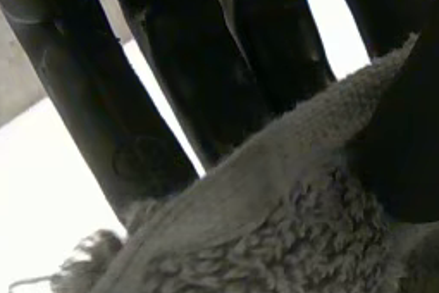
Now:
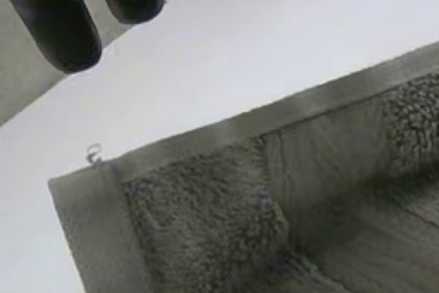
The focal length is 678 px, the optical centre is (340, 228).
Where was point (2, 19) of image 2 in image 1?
out of view
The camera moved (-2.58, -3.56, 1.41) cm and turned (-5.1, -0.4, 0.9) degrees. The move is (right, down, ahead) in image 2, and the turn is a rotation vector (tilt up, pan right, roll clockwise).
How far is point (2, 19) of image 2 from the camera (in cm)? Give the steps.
In image 1: out of view, so can't triangulate
Depth ≈ 52.1 cm
